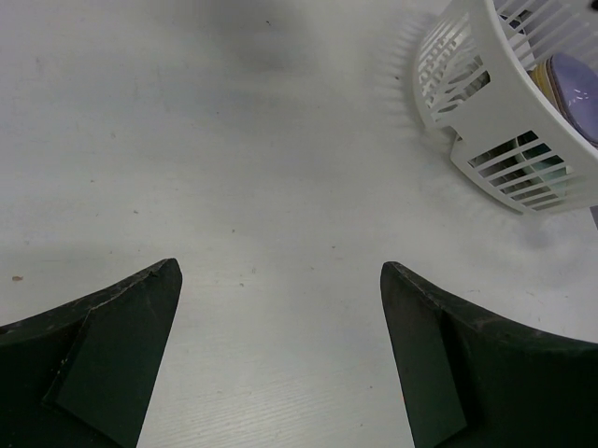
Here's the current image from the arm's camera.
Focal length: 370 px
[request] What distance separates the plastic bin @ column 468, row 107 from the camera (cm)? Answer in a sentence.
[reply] The range from the camera to the plastic bin @ column 468, row 107 is 45.6 cm.
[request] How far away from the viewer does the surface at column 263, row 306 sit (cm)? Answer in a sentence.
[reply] Seen from the camera, the surface at column 263, row 306 lies at a depth of 36.5 cm.
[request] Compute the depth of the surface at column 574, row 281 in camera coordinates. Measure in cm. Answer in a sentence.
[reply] The distance between the lens and the surface at column 574, row 281 is 57.6 cm.
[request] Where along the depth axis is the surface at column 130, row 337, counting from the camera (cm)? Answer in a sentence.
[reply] From the viewpoint of this photo, the surface at column 130, row 337 is 10.7 cm away.
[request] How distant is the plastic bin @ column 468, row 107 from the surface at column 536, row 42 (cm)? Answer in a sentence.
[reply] The Euclidean distance from the surface at column 536, row 42 to the plastic bin @ column 468, row 107 measures 28.2 cm.
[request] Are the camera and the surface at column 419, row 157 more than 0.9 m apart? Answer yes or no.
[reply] No.
